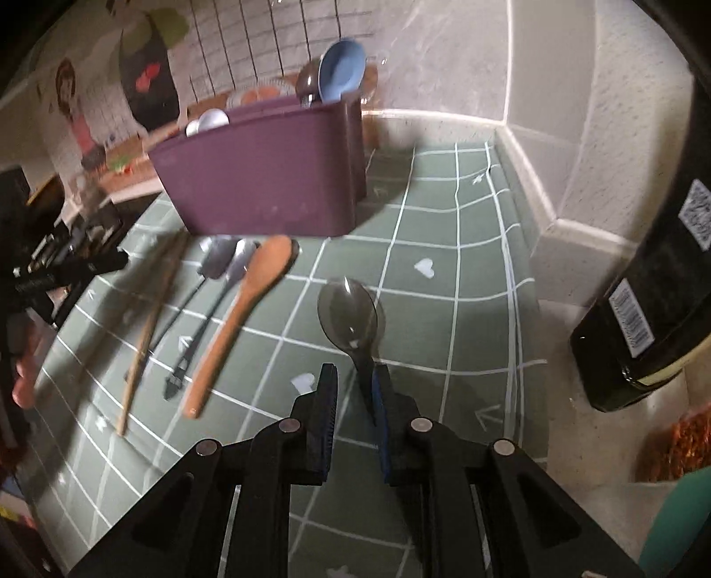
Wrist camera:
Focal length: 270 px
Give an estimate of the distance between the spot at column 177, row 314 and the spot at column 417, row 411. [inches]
7.6
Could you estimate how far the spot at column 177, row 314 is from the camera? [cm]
18.5
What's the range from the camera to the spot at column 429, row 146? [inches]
10.8
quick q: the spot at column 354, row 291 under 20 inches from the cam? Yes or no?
Yes.
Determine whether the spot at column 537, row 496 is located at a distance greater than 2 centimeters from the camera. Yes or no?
Yes.
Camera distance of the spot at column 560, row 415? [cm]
11.2
